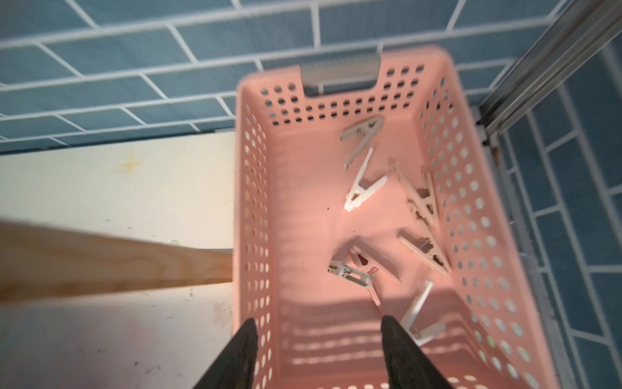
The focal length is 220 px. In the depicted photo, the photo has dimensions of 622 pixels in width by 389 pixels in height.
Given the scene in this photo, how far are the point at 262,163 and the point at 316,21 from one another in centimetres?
13.9

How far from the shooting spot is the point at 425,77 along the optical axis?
9.20 inches

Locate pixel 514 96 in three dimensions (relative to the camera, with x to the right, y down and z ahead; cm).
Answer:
(24.7, -12.2, 26.9)

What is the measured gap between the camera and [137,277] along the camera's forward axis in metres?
0.26

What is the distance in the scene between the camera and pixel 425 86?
243 mm

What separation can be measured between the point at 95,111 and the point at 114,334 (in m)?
0.26

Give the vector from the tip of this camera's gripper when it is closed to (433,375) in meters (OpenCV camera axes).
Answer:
(0.034, -0.004, -0.032)

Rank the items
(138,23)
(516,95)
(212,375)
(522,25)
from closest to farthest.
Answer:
(212,375)
(138,23)
(522,25)
(516,95)

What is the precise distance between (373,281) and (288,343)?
106 mm

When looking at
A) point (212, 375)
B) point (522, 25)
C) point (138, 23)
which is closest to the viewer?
point (212, 375)

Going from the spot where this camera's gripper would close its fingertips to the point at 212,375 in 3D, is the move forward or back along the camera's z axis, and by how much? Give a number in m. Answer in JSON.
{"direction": "back", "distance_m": 0.030}

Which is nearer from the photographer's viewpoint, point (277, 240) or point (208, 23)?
point (208, 23)

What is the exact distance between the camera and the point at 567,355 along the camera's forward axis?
0.750 ft

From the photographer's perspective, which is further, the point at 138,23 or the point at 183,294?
the point at 183,294

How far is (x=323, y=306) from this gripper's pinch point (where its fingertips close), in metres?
0.15

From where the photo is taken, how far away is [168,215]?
0.935 feet

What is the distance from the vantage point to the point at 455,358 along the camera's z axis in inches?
8.08

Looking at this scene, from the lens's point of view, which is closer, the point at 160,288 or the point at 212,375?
the point at 212,375

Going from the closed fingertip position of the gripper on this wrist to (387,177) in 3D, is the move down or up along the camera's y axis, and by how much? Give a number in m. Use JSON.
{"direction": "up", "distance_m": 0.077}

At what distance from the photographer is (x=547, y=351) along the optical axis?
147mm

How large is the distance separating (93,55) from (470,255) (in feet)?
1.31

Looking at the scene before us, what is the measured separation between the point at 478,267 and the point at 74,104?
1.566 ft

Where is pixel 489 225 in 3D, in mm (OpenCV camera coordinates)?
(146, 18, 182)

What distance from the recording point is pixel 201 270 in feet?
0.83

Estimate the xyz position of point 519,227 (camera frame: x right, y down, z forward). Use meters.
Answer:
(0.260, 0.030, 0.276)

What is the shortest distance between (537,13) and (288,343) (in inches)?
14.92

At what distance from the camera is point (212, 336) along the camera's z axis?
0.769ft
